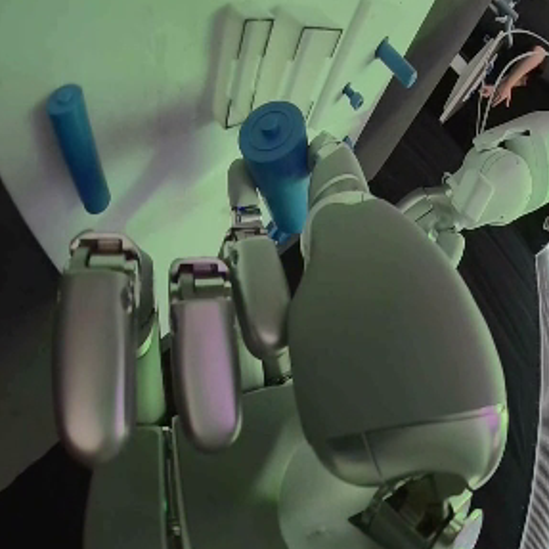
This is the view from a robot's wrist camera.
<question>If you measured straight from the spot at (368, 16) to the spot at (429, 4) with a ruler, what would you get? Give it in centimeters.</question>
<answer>Approximately 14.6cm.</answer>
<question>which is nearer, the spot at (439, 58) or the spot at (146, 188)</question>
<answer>The spot at (146, 188).</answer>
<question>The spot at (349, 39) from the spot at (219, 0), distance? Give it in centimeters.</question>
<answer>Approximately 12.1cm.</answer>
